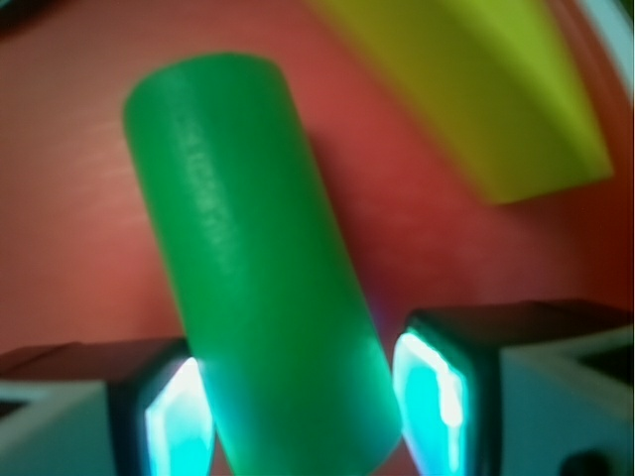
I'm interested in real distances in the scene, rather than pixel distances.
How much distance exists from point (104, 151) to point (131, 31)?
0.111 ft

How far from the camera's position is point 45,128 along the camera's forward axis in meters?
0.08

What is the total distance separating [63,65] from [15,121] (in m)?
0.02

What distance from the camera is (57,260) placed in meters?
0.08

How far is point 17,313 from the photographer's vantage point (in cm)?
7.9

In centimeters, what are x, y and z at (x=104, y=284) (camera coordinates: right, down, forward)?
(-4.9, 1.0, 7.9)

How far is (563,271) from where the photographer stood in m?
0.08

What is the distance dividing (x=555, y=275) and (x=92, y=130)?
126mm

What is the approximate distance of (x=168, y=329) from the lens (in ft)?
0.26

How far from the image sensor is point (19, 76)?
82 millimetres

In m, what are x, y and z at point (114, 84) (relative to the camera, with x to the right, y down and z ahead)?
(-0.049, -0.041, 0.082)

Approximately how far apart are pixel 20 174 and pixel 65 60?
3.3 centimetres

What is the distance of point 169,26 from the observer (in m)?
0.08

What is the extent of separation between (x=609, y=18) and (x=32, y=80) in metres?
0.17

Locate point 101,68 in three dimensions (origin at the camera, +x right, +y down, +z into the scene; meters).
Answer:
(-0.053, -0.046, 0.082)

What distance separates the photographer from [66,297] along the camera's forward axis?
0.08 m

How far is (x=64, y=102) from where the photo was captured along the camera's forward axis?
0.08 m

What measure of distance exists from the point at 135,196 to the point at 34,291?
3.6cm
